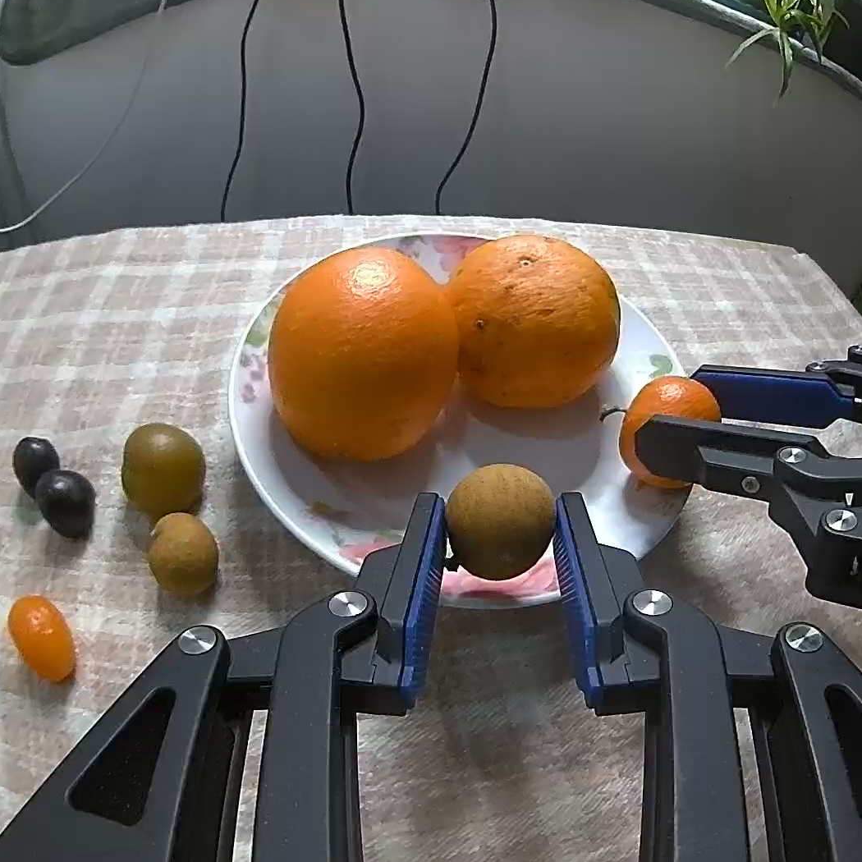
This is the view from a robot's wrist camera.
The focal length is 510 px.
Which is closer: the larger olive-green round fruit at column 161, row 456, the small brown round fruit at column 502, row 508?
The small brown round fruit.
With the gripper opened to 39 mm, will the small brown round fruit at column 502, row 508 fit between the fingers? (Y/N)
Y.
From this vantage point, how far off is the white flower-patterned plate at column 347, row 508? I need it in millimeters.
150 mm.
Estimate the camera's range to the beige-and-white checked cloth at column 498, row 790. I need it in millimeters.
112 mm.
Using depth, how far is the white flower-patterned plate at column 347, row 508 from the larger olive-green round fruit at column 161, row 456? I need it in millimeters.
69 mm.
